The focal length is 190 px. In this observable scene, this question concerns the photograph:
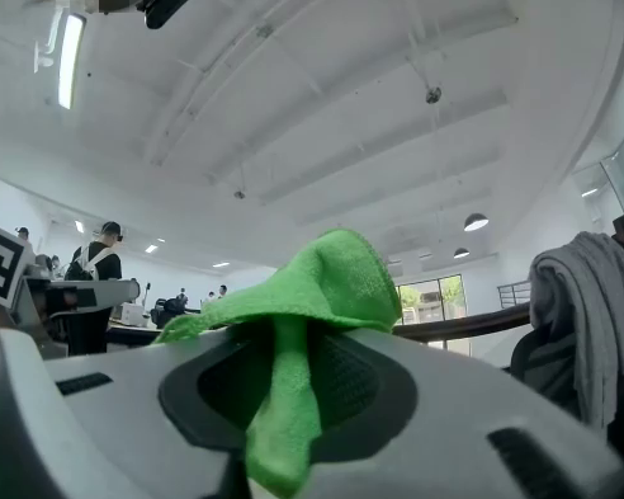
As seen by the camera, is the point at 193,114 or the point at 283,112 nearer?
the point at 193,114

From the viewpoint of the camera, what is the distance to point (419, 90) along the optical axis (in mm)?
1944

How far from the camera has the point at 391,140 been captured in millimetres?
2840

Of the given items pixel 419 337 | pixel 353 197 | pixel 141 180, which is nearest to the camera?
pixel 419 337

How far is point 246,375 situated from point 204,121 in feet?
10.26

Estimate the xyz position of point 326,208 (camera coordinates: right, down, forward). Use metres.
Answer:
(0.381, -1.026, 4.757)

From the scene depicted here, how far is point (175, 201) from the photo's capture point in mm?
3106

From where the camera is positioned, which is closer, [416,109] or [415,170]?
[416,109]

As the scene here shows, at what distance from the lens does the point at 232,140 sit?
2558 millimetres

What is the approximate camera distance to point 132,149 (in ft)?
7.02

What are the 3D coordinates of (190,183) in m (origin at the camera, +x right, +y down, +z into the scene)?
(-2.440, -1.296, 3.220)

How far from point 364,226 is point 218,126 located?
4.37m

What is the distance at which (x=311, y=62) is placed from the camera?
62.29 inches

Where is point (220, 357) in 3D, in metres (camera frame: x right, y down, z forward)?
(-0.034, 0.043, 0.064)

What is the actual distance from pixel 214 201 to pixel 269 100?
8.224 ft

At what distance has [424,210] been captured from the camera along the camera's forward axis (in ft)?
14.84

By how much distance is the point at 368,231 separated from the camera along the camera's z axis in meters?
5.48

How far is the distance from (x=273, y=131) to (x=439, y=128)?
272.7cm

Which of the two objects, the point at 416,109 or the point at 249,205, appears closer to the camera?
the point at 416,109

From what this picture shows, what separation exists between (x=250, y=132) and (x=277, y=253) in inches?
136.90

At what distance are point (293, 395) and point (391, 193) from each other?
449.4 cm

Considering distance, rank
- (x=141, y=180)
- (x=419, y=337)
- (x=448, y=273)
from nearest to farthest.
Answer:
1. (x=419, y=337)
2. (x=141, y=180)
3. (x=448, y=273)

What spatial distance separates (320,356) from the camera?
3.68 inches
